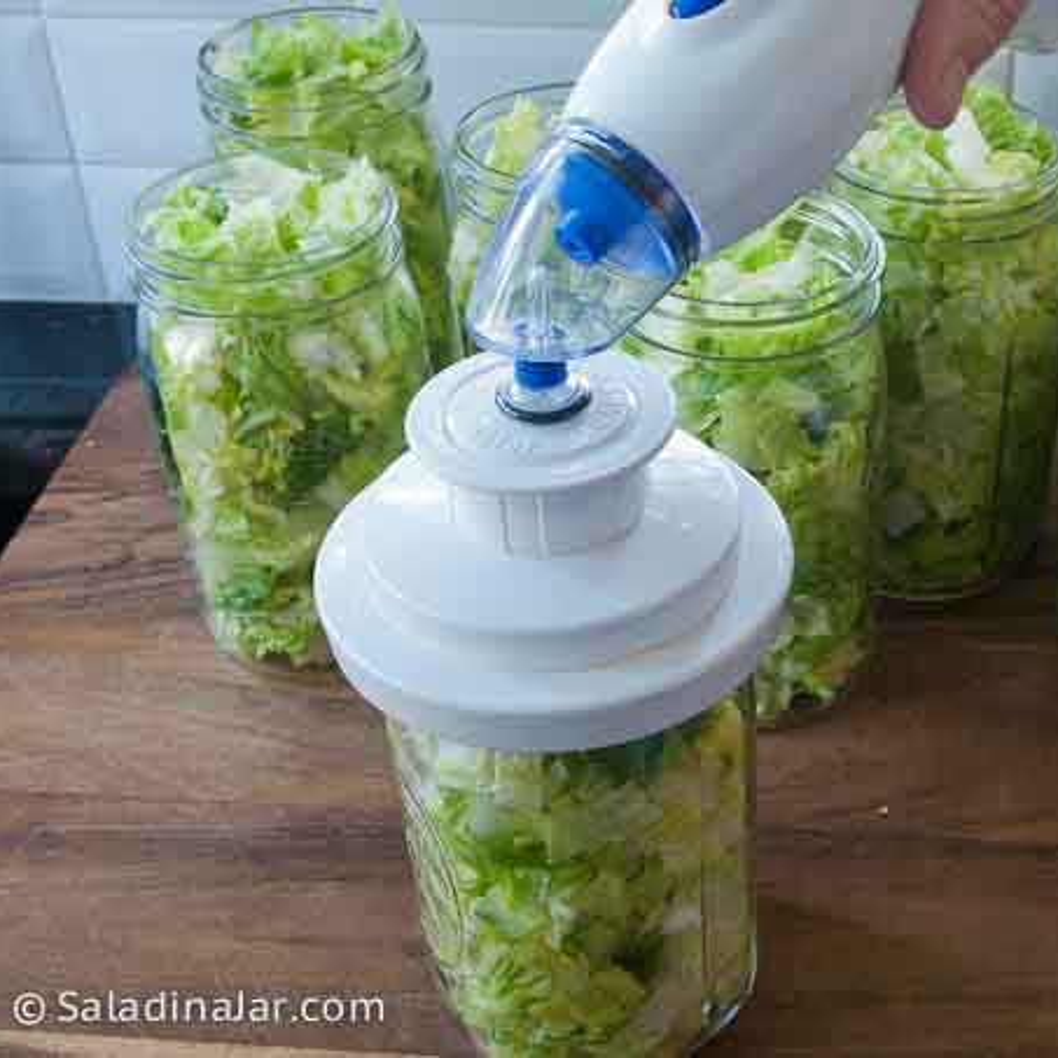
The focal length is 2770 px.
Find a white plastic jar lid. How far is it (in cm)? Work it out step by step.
Location: (554, 568)
Edges: (316, 587), (788, 550)
Apparent span = sqrt((788 - 316)**2 + (587 - 550)**2) = 473 px
Real span ~ 12.2 cm
Distance from the camera = focal length * real span / apparent span = 2770 * 12.2 / 473 = 71.4 cm
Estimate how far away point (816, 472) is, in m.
0.85
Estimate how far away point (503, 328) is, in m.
0.73
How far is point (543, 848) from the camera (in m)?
0.74
